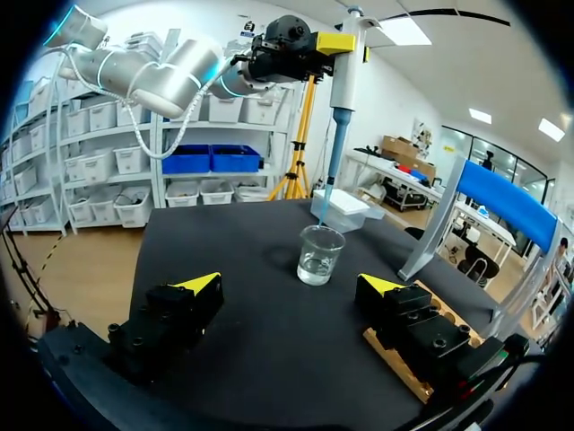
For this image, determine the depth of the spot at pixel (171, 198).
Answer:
139 centimeters
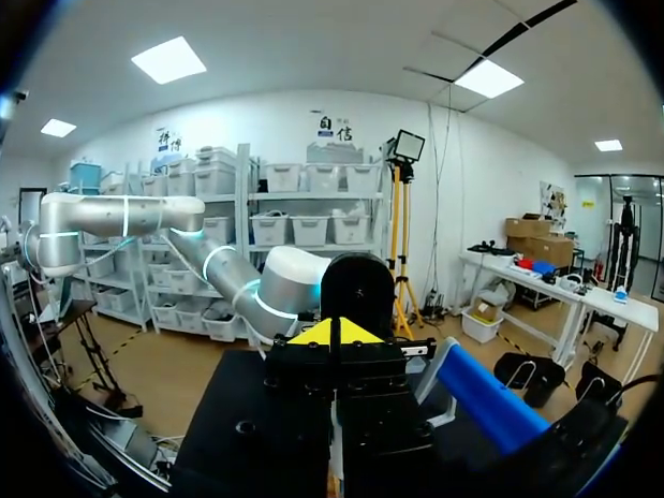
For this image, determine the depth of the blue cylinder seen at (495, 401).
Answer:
19 centimeters
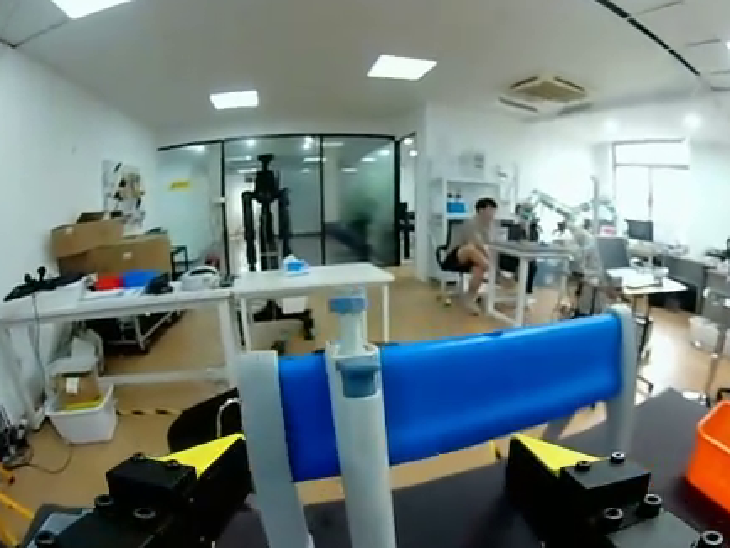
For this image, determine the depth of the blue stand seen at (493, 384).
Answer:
20 centimeters
